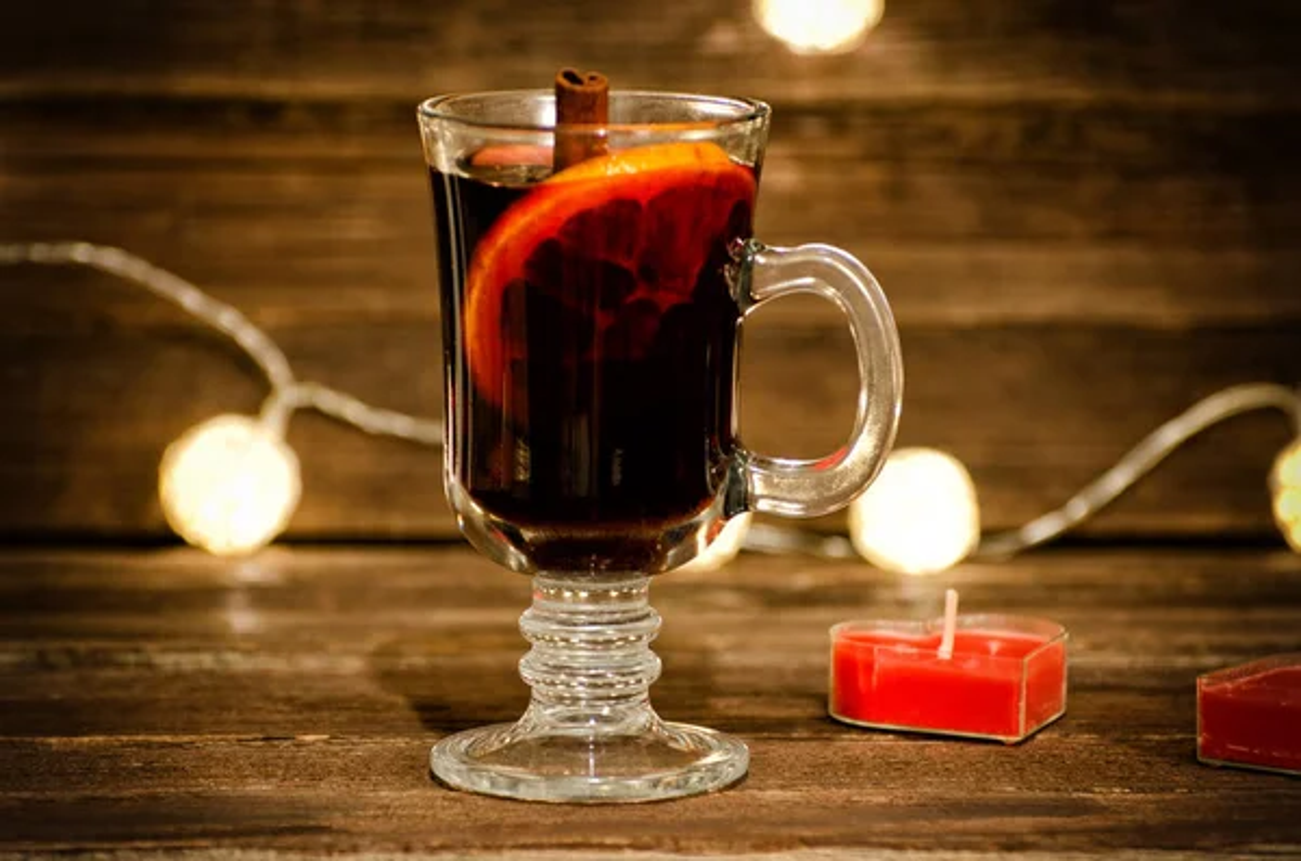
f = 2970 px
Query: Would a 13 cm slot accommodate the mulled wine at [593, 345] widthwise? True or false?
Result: true
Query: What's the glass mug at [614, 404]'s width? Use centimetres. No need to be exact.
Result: approx. 9 cm
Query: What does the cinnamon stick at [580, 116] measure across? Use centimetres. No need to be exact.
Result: approx. 1 cm
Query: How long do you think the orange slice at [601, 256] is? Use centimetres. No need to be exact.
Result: approx. 7 cm
